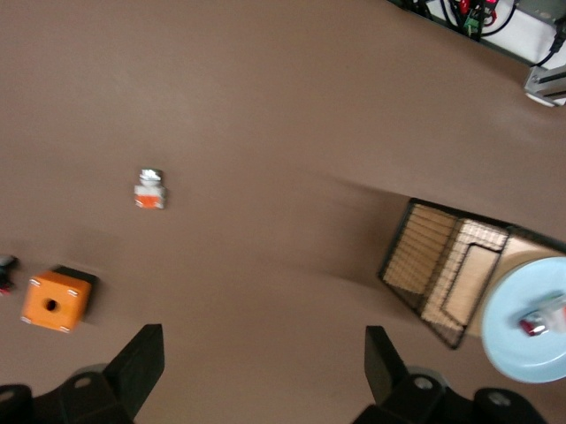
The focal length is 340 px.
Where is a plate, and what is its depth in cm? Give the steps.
Location: (529, 359)
Edge pixels: (523, 265), (523, 382)
Span in the image = 382 - 265 = 117 px
True span ≈ 17.0 cm
Depth = focal length · true span / span in the image = 340 · 17.0 / 117 = 49.4 cm
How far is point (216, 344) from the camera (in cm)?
62.9
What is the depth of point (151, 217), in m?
0.582
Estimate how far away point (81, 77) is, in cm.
53.7
